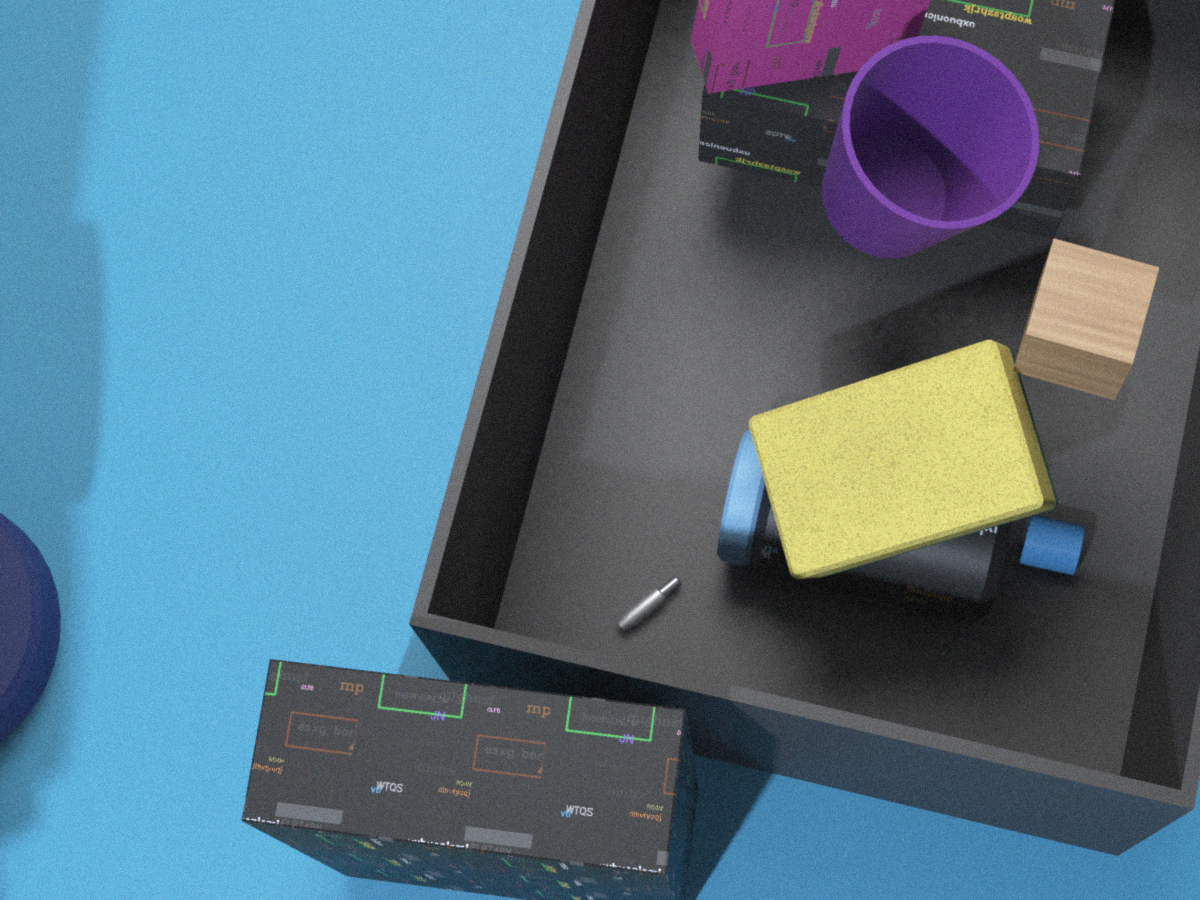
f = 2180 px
Operator: distance the cap at pixel (1051, 544) and the sponge at pixel (903, 461)
In centimeters, please.
Robot: 11.8
Operator: How far is the cup at pixel (927, 146) to the cube at pixel (1086, 319)? In centimeters, please.
Robot: 12.3
Operator: Camera distance of the cap at pixel (1051, 544)? In centimeters, please.
Robot: 97.3
Operator: Is the cup at pixel (927, 146) out past 40 cm from the camera? Reply YES or NO.
Robot: YES
Operator: Estimate the real-world distance between point (217, 244) and point (1129, 798). In centimeters, please.
Robot: 51.8
Operator: From the camera's point of view, is point (977, 291) or the sponge at pixel (903, 461) farther away?
Robot: point (977, 291)
Operator: Could you estimate how far the cube at pixel (1086, 319) is from the camera? In centimeters, please.
Robot: 85.8
